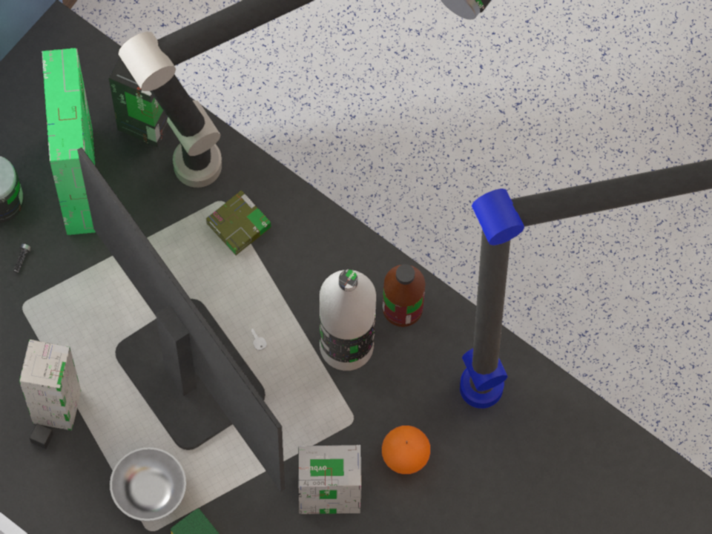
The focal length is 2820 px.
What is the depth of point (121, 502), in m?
4.483
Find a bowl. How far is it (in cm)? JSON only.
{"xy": [147, 484], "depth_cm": 450.9}
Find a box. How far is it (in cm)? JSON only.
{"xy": [238, 222], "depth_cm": 464.6}
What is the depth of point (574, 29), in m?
5.639
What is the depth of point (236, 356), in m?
4.581
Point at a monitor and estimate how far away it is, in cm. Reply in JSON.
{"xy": [182, 346], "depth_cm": 434.3}
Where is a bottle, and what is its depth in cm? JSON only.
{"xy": [347, 320], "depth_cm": 436.3}
